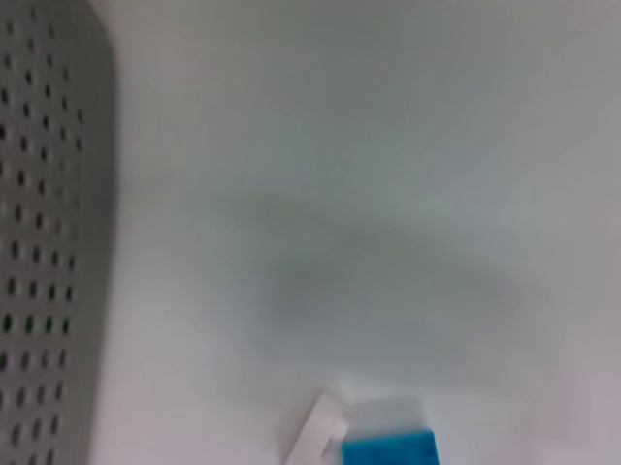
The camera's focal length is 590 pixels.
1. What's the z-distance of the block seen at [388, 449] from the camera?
The photo places the block seen at [388, 449] at a depth of 20.3 cm.
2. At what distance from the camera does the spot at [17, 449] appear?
From the viewpoint of this photo, the spot at [17, 449] is 16.8 cm away.
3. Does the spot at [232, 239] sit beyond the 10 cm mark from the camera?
yes
